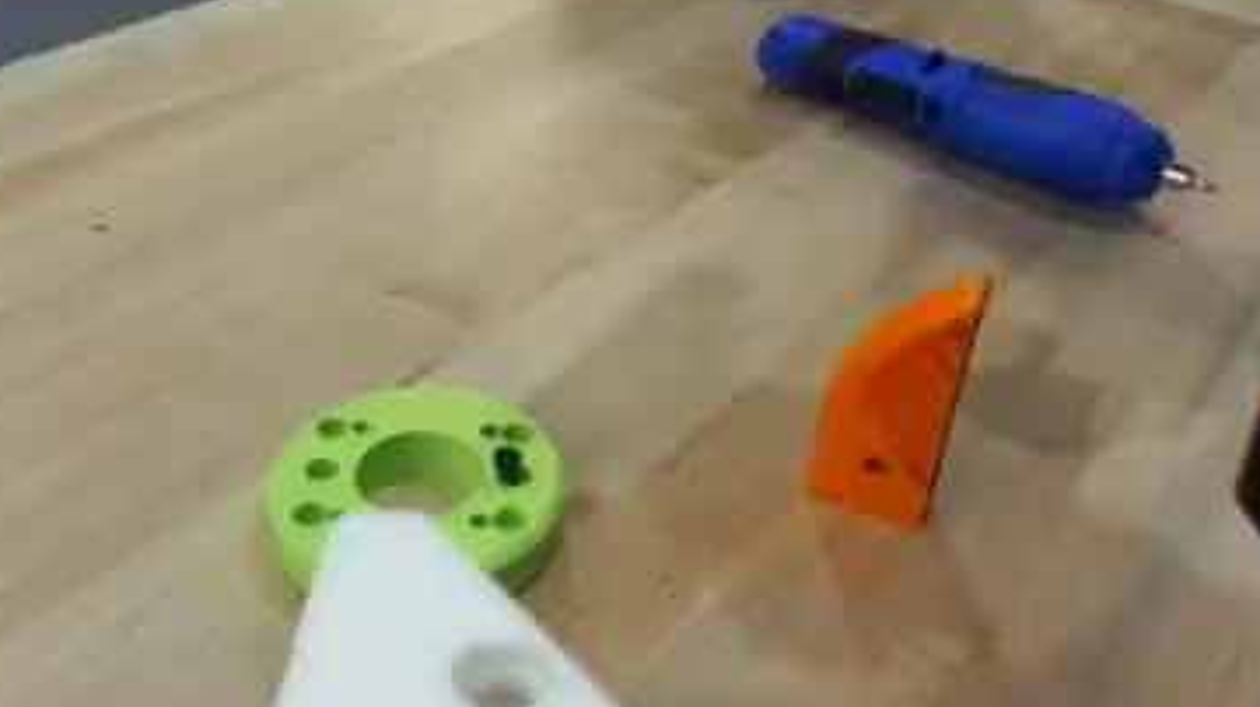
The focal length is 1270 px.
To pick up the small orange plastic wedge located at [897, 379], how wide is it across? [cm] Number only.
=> 3.8
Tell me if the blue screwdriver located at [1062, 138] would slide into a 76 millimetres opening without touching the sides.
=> yes
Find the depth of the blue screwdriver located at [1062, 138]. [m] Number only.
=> 0.572
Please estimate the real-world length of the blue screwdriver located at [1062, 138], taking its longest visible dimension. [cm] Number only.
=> 22.7
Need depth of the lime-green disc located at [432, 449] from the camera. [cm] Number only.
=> 40.4
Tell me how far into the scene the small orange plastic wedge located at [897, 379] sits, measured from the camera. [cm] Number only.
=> 38.4
